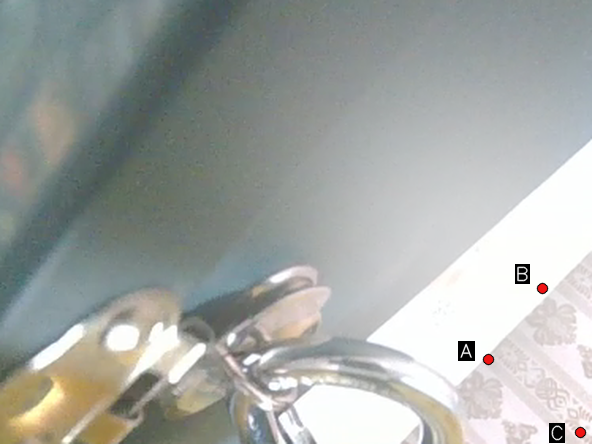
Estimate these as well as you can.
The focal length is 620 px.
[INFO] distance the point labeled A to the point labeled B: 0.151 metres
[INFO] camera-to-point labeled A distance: 0.822 metres
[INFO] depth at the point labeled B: 0.724 metres
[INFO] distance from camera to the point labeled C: 0.741 metres
